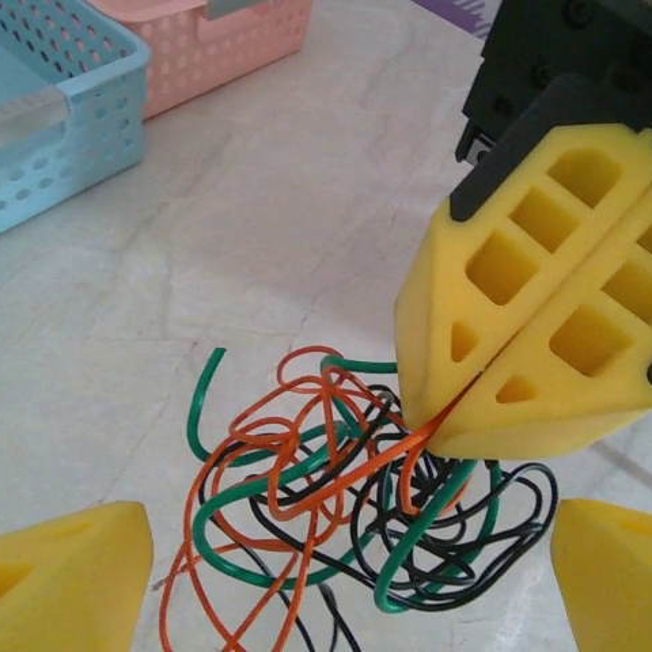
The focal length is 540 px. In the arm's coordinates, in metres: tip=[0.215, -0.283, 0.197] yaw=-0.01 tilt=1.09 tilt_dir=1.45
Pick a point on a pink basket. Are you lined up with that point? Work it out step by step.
Pink basket: at (198, 53)
Spot straight below the gripper: (264, 637)
Error right in the image ≈ -0.083 m
Error up in the image ≈ 0.356 m
Image right, in the arm's axes = (cos(yaw), sin(yaw)) = (cos(-0.01), sin(-0.01)) = (1.000, -0.010)
Image up, in the arm's axes = (-sin(yaw), cos(yaw)) = (0.010, 1.000)
Move = error right * image right + error up * image up = -0.083 * (1.000, -0.010) + 0.356 * (0.010, 1.000) = (-0.079, 0.357) m
Goal = tip + move = (0.215, -0.283) + (-0.079, 0.357) = (0.136, 0.074) m
Distance to move = sqrt((-0.079)^2 + 0.357^2) = 0.366 m
Lined up (within 0.02 m)? 0.366 >= 0.02, so no
